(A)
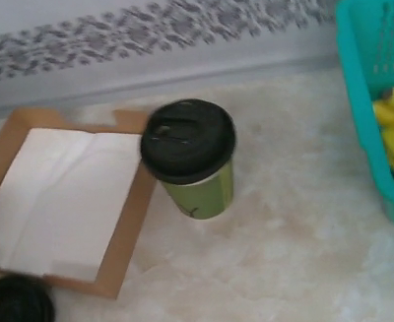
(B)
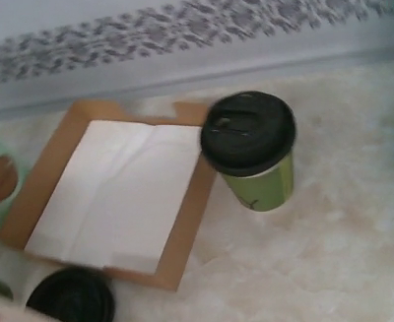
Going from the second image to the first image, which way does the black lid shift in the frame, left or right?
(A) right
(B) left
(B) left
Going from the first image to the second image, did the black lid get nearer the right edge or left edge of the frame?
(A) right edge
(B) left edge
(A) right edge
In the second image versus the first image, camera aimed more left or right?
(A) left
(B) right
(A) left
